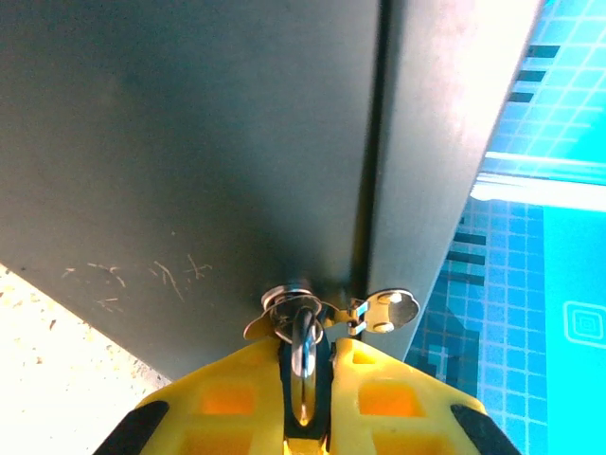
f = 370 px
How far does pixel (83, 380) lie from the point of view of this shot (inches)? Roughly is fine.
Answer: around 6 inches
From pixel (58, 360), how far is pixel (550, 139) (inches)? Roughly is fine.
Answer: around 31 inches
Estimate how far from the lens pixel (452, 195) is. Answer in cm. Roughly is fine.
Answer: around 6 centimeters
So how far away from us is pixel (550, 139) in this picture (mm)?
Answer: around 659 millimeters
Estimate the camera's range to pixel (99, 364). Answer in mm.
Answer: around 147 millimeters
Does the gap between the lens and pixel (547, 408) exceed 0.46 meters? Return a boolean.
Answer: true
